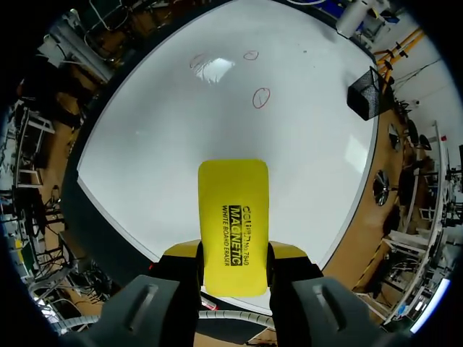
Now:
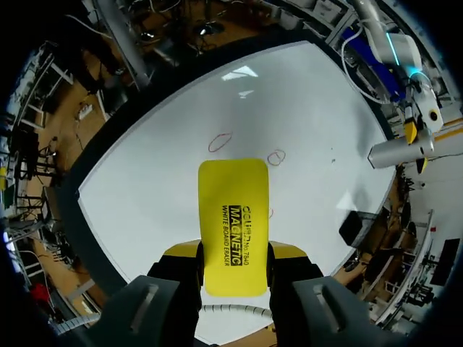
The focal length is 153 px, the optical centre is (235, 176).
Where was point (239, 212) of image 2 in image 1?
moved
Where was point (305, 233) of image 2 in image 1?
[314, 106]
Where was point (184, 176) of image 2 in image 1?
[174, 90]
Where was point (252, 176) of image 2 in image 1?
moved
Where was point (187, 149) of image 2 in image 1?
[172, 73]
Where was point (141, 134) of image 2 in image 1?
[129, 85]
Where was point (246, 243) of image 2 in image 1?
moved
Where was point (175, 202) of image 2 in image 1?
[170, 113]
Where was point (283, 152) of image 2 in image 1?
[255, 51]
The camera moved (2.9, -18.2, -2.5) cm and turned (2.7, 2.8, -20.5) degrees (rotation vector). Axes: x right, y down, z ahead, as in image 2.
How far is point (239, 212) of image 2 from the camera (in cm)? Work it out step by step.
In image 1: it moved, so can't triangulate
Estimated depth: about 9.2 cm
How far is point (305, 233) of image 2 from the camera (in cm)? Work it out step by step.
In image 1: (314, 106)
Lens distortion: too large to triangulate
Estimated depth: about 28.0 cm
